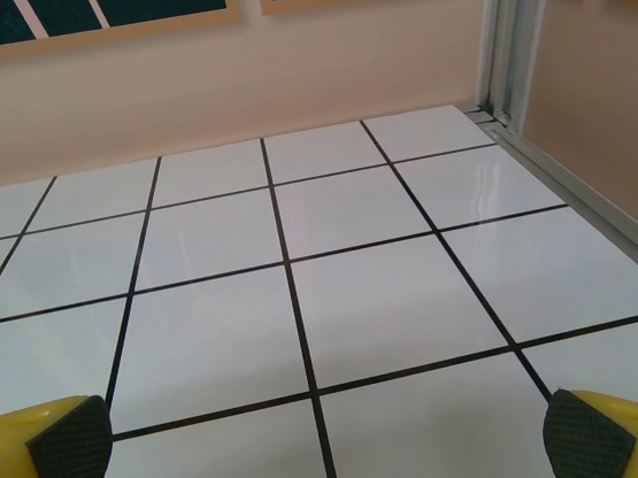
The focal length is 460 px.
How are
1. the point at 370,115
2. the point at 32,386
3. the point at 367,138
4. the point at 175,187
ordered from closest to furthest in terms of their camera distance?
the point at 32,386 → the point at 175,187 → the point at 367,138 → the point at 370,115

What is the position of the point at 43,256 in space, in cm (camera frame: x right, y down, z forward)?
(-20.0, 1.3, 32.7)

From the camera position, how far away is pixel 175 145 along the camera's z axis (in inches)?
18.28

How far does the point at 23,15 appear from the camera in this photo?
0.384 m

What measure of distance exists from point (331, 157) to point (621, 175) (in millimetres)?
237

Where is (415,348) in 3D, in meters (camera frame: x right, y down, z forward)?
(0.049, 0.055, 0.228)

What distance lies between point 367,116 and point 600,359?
344mm

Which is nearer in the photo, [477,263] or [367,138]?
[477,263]

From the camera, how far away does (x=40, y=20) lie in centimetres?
38.9

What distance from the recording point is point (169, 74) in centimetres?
43.1

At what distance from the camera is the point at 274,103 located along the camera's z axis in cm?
46.3

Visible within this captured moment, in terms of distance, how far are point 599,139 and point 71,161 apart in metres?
0.489

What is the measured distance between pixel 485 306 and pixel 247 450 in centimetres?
14.3

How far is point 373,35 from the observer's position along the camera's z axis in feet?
1.467

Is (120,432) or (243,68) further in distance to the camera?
(243,68)

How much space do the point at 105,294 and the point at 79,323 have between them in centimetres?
2.5

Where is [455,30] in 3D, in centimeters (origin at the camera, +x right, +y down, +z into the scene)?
(13.8, -21.0, 46.0)

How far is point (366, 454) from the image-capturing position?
0.611ft

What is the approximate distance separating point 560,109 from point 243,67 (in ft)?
0.985

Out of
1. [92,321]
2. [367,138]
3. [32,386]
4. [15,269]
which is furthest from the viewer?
[367,138]

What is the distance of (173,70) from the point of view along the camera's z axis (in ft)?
1.409

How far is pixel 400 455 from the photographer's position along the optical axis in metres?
0.184

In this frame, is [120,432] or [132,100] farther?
[132,100]
